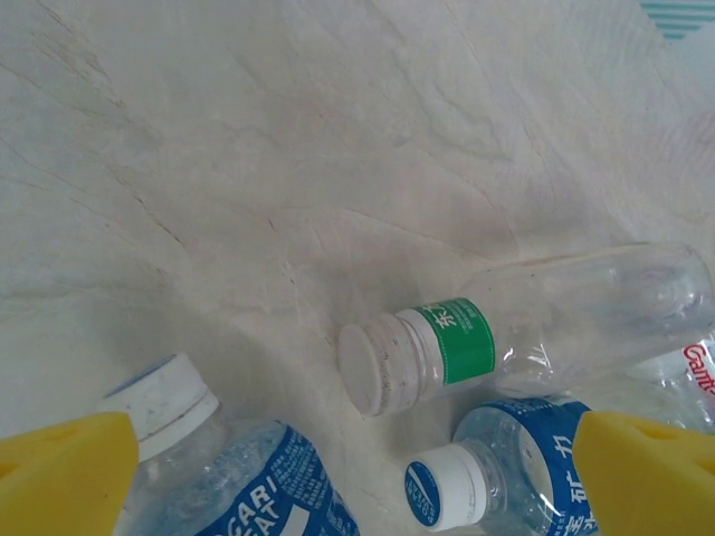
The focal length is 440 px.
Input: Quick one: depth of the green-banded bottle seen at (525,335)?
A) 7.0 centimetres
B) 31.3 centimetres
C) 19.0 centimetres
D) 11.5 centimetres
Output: C)
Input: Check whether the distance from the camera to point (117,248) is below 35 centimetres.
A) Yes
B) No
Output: A)
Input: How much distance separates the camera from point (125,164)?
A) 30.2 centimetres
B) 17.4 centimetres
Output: B)
